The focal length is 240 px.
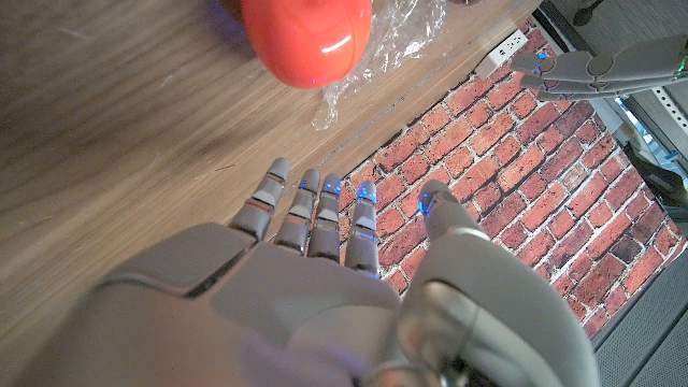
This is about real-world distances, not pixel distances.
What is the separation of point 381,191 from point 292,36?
61.7 cm

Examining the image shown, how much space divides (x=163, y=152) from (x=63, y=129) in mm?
50

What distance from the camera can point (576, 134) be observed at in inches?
31.16

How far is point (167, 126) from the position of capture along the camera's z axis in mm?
141

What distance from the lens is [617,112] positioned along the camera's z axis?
1610 mm

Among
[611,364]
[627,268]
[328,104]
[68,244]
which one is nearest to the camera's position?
[68,244]

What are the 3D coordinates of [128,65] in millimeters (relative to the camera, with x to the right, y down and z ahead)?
(-94, -54, 102)

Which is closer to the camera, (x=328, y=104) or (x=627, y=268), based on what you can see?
(x=328, y=104)

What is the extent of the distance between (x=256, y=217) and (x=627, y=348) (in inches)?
76.87

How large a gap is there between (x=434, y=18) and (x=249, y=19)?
25.1cm

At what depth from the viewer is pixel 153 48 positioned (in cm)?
10.4

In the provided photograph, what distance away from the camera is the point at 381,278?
0.665 metres

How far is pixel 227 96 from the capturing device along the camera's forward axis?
6.08 inches

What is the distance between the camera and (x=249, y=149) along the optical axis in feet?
0.736

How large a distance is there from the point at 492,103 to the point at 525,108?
0.112 m

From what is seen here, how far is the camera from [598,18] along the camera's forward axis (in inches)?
55.59

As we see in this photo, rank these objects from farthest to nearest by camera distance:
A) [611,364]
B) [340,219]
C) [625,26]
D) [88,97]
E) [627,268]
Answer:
[625,26] → [611,364] → [627,268] → [340,219] → [88,97]

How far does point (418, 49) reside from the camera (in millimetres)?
310

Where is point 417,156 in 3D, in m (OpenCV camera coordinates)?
(0.209, -0.127, 0.722)

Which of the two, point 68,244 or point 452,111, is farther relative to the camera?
point 452,111

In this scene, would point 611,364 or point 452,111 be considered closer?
point 452,111

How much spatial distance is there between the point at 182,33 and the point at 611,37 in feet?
7.368

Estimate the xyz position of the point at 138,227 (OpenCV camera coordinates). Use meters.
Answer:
(-0.177, 0.020, 0.202)
